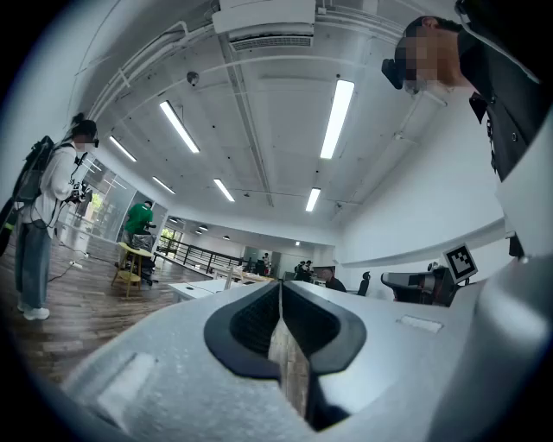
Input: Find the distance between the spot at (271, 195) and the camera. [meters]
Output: 4.66
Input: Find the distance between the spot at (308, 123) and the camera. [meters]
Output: 2.07
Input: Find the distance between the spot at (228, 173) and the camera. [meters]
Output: 4.22
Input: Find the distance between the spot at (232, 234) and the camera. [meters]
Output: 6.09
